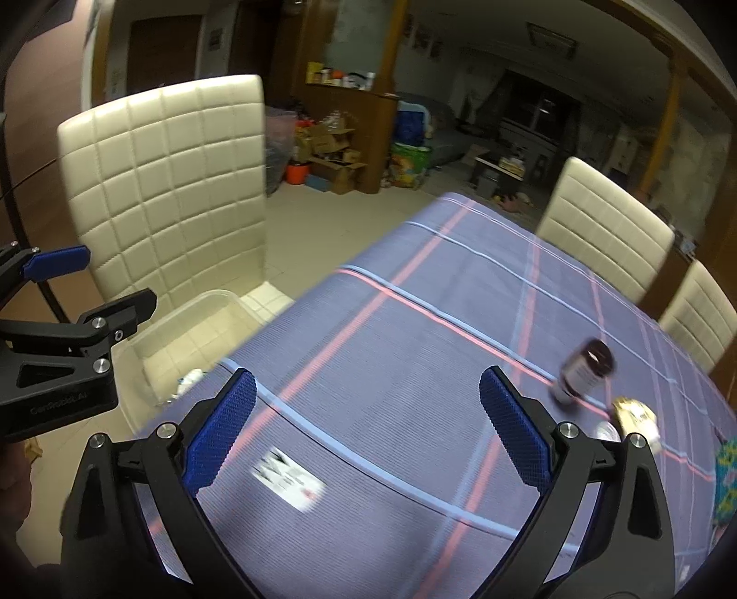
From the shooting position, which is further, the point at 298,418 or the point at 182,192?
the point at 182,192

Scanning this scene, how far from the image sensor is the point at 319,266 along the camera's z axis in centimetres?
151.7

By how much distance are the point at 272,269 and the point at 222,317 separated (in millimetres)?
1005

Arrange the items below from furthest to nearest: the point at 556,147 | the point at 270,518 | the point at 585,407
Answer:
the point at 556,147 → the point at 585,407 → the point at 270,518

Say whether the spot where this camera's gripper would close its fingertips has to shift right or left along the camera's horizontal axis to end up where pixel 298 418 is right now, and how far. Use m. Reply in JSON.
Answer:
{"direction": "left", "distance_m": 0.051}

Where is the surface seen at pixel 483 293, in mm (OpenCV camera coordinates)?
(143, -2, 331)

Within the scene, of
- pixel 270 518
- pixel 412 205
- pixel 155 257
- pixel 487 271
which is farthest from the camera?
pixel 412 205

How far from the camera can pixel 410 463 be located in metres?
0.174

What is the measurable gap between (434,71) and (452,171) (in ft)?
7.100

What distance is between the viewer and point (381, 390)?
215 millimetres

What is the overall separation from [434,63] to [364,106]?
120.00 inches

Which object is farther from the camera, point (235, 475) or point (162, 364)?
point (162, 364)

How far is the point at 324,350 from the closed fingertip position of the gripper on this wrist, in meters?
0.110

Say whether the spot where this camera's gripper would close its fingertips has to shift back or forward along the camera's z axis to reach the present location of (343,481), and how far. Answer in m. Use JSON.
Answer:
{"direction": "forward", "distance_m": 0.028}

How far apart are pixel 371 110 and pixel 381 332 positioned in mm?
2168

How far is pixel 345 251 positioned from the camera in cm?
165.3

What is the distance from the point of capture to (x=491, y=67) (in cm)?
382.7

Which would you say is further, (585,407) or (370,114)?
(370,114)

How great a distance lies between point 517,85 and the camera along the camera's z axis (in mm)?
3823

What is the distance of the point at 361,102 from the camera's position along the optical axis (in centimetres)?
185.3

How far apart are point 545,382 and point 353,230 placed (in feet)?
5.558

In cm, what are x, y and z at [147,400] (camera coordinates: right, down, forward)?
(-40.4, 19.1, 37.7)

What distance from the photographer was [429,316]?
11.21 inches

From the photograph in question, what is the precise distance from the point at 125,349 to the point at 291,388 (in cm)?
33.9

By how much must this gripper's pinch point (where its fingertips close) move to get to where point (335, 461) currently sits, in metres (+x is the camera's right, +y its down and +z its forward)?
(-0.023, 0.075, 0.038)

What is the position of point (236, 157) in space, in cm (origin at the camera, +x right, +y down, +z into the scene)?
(-24.4, -25.5, 44.1)

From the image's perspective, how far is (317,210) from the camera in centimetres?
195.5
